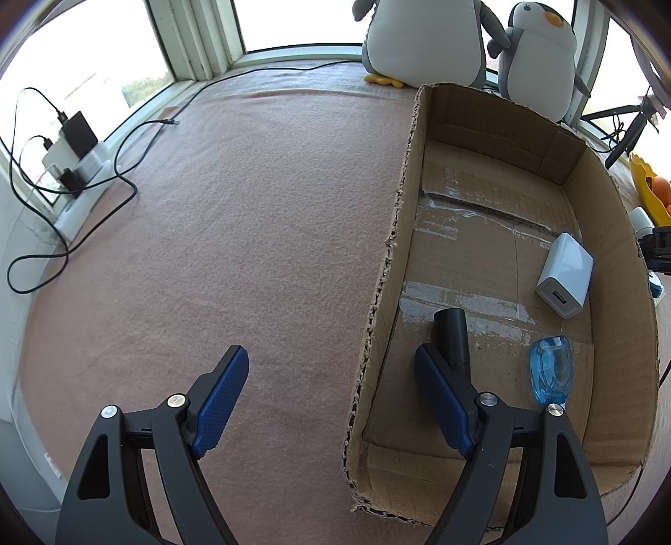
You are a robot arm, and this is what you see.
**Depth estimate for the point at x=275, y=284, please.**
I'd say 0.154 m.

**What's the distance between the point at x=186, y=282 and the point at x=529, y=211?**
Looks like 0.265 m.

**Q: distance between the point at x=275, y=284 and the point at x=219, y=455?**
0.108 m

**What distance separates the point at x=431, y=477 from the camera?**
Roughly 0.093 m from the viewpoint.

**Compute the depth of the point at x=186, y=282 in camera coordinates.**
Close to 0.161 m.

**Which is the more distant of the point at x=529, y=211 and the point at x=152, y=107?**
It would be the point at x=152, y=107.

**How far from the camera would you say the point at x=237, y=279 is?**
That's 0.158 m.

**What's the depth to the point at x=219, y=455?**
Its depth is about 0.110 m.

